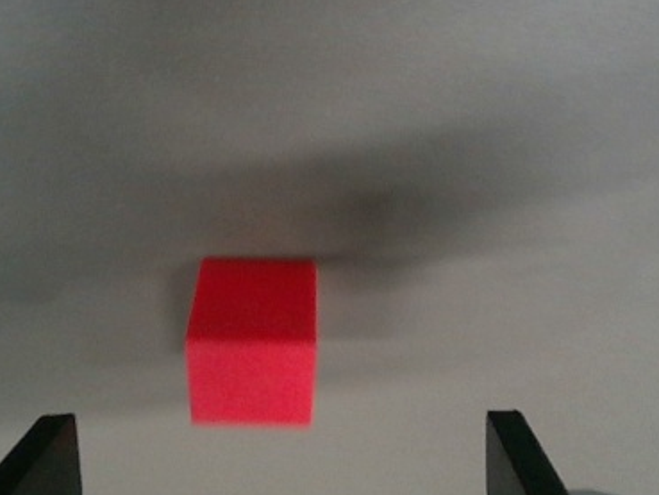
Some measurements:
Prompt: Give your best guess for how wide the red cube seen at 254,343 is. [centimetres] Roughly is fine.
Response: Around 4 centimetres across.

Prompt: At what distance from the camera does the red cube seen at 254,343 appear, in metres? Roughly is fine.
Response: The depth is 0.19 metres.

